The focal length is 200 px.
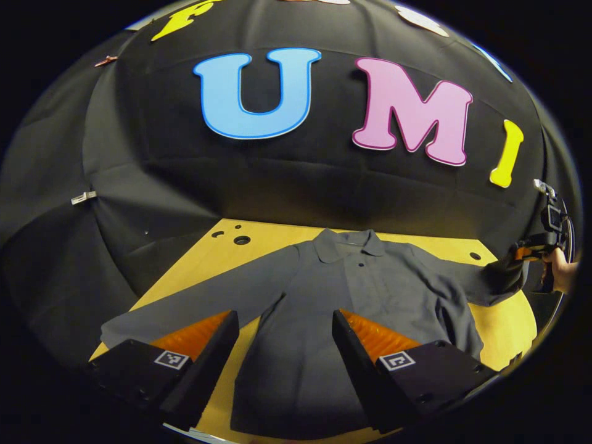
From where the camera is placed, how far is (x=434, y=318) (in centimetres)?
28.1

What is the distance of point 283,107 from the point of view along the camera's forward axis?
0.412 meters

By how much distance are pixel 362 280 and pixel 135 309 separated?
53.2cm

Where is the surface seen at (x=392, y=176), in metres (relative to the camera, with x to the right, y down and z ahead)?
(0.273, -0.148, 0.498)

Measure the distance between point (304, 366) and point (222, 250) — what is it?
1.391 feet

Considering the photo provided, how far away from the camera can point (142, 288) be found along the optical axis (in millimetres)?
560

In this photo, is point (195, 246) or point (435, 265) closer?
point (435, 265)

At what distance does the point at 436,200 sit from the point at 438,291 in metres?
0.339

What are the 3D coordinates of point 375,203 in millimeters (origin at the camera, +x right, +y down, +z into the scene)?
(242, -63, 563)

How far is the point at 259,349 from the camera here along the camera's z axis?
0.257 metres

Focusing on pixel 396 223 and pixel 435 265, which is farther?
pixel 396 223

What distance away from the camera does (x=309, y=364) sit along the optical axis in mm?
232

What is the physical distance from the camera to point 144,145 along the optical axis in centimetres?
48.4

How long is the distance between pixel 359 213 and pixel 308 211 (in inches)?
6.42

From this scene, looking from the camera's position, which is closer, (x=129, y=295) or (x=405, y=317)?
(x=405, y=317)

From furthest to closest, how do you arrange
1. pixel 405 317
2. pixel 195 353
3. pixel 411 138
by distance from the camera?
pixel 411 138, pixel 405 317, pixel 195 353

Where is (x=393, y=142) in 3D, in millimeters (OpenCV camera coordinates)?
(253, -235, 430)

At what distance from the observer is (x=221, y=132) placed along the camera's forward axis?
45.8 centimetres

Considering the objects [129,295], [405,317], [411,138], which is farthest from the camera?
[129,295]

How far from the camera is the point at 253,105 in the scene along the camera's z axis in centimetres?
41.2

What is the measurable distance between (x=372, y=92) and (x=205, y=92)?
0.429m

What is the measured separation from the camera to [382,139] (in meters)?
0.430

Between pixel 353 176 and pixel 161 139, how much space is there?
61.1 centimetres
